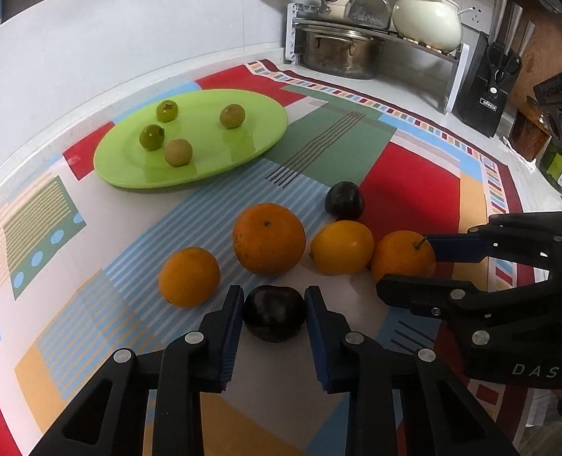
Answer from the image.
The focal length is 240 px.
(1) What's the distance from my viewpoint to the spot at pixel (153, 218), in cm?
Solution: Around 17.2 cm
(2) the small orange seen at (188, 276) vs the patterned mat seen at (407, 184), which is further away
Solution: The patterned mat
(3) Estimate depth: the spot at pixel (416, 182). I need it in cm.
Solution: Around 21.6 cm
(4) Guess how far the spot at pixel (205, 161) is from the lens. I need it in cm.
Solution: Around 20.3 cm
